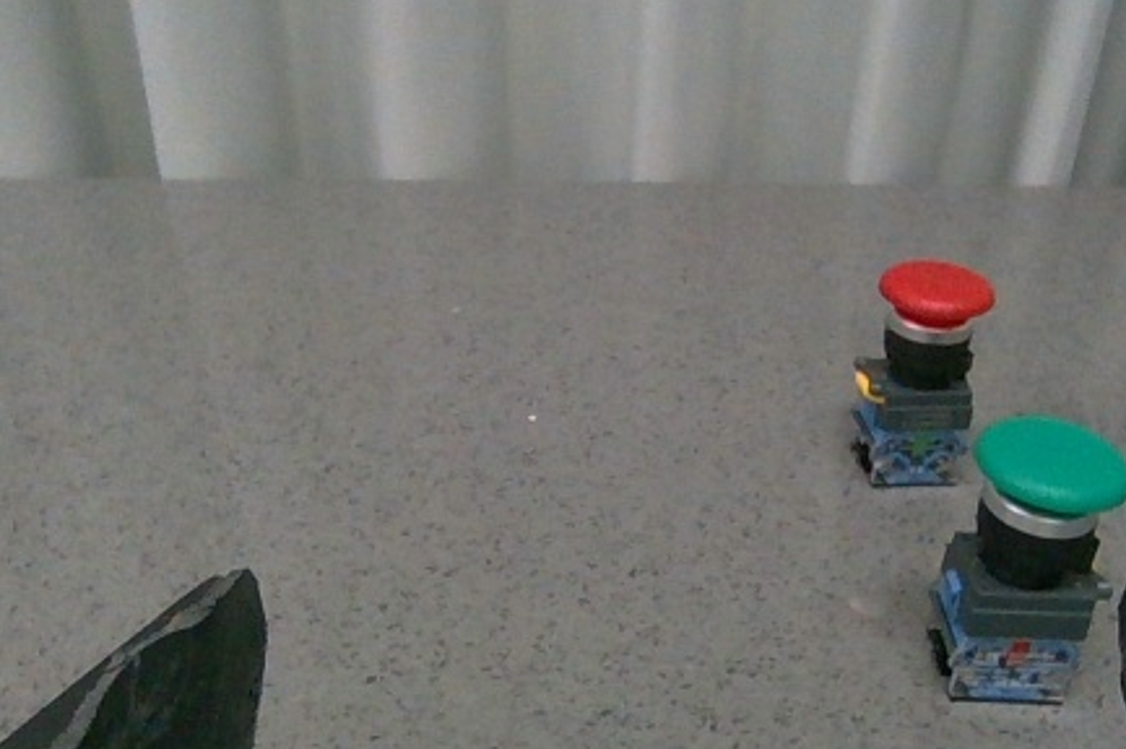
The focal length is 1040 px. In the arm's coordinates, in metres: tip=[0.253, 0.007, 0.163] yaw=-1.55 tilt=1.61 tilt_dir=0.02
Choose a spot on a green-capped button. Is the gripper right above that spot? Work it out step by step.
Green-capped button: at (1044, 464)
Where the gripper would land: below the image
Offset right in the image ≈ 0.111 m
Offset up in the image ≈ 0.142 m
Image right, in the arm's axes = (cos(yaw), sin(yaw)) = (cos(-1.55), sin(-1.55)) = (0.021, -1.000)
Image up, in the arm's axes = (-sin(yaw), cos(yaw)) = (1.000, 0.021)
Move = offset right * image right + offset up * image up = 0.111 * (0.021, -1.000) + 0.142 * (1.000, 0.021) = (0.144, -0.108) m
Goal = tip + move = (0.253, 0.007) + (0.144, -0.108) = (0.397, -0.101) m
Length of the move = sqrt(0.144^2 + (-0.108)^2) = 0.180 m
Lined up (within 0.02 m)? 0.180 >= 0.02, so no
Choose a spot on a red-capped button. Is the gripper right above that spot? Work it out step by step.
Red-capped button: at (934, 295)
Where the gripper would land: below the image
Offset right in the image ≈ 0.112 m
Offset up in the image ≈ 0.237 m
Image right, in the arm's axes = (cos(yaw), sin(yaw)) = (cos(-1.55), sin(-1.55)) = (0.021, -1.000)
Image up, in the arm's axes = (-sin(yaw), cos(yaw)) = (1.000, 0.021)
Move = offset right * image right + offset up * image up = 0.112 * (0.021, -1.000) + 0.237 * (1.000, 0.021) = (0.239, -0.107) m
Goal = tip + move = (0.253, 0.007) + (0.239, -0.107) = (0.492, -0.100) m
Length of the move = sqrt(0.239^2 + (-0.107)^2) = 0.262 m
Lined up (within 0.02 m)? 0.262 >= 0.02, so no
